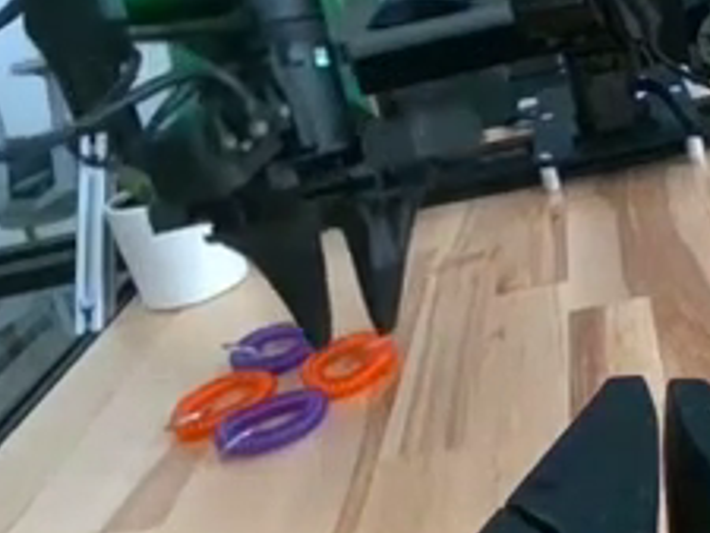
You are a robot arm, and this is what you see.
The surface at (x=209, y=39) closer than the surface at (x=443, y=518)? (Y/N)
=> N.
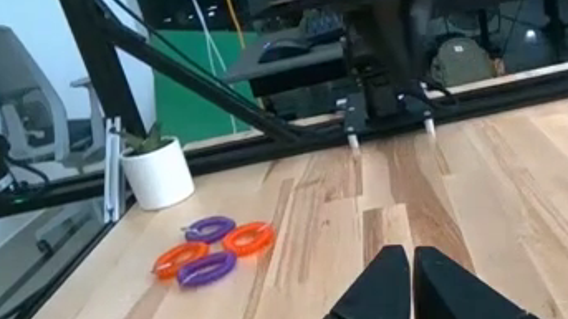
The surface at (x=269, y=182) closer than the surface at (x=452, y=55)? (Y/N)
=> Y.
